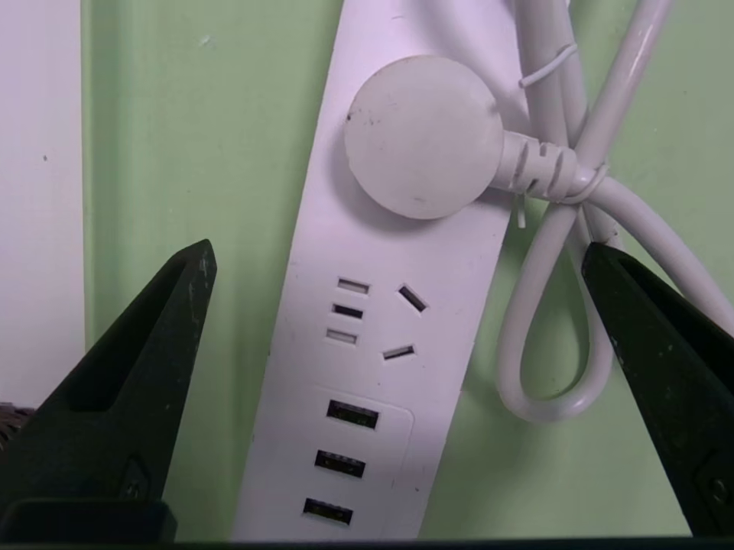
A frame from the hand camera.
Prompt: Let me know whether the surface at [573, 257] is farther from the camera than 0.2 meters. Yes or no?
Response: no

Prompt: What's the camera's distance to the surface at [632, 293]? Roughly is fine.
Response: 0.10 meters

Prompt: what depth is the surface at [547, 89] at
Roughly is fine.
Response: 0.10 meters

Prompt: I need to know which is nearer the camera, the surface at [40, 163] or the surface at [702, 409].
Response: the surface at [702, 409]

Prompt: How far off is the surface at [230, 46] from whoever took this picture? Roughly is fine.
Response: 0.14 meters

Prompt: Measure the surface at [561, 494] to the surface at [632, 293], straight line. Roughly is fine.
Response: 0.08 meters

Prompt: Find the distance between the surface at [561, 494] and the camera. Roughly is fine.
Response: 0.15 meters

